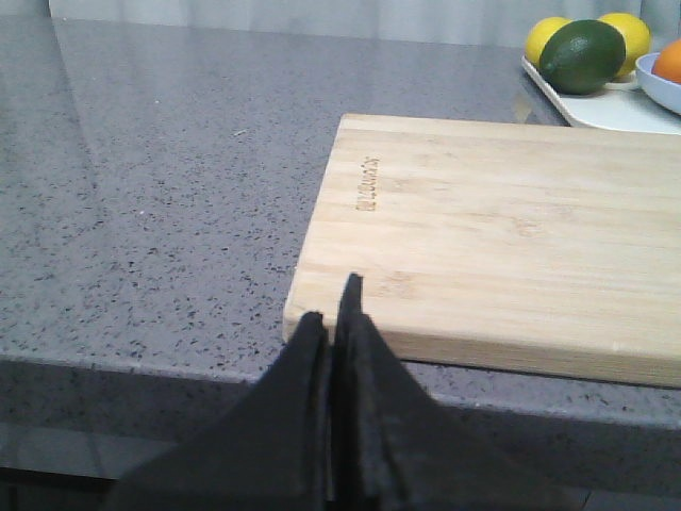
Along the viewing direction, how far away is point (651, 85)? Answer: 45.8 centimeters
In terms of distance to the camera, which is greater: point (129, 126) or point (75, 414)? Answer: point (129, 126)
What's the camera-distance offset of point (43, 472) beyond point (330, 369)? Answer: 10.2 centimeters
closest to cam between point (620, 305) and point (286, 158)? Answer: point (620, 305)
